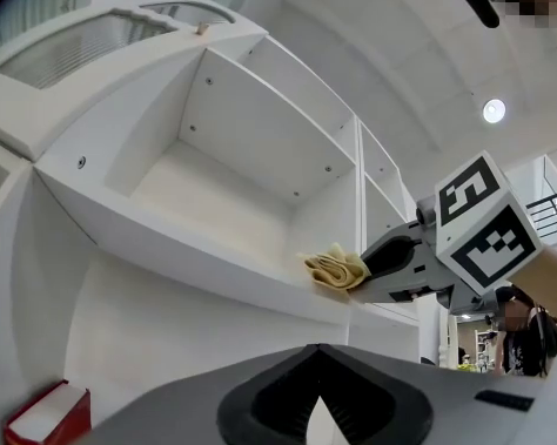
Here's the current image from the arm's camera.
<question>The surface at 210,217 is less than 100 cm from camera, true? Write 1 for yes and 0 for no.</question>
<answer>1</answer>
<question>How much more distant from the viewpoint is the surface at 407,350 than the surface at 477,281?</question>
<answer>Something like 22.6 cm.</answer>
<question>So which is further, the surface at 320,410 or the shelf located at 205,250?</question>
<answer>My answer is the surface at 320,410.</answer>
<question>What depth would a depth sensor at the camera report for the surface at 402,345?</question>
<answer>31.6 cm or so.</answer>
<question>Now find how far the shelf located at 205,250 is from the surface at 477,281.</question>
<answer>Looks like 21.6 cm.</answer>
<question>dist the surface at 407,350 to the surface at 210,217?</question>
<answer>It's about 59.5 cm.</answer>
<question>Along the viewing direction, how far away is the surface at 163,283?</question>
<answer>Roughly 32.4 cm.</answer>
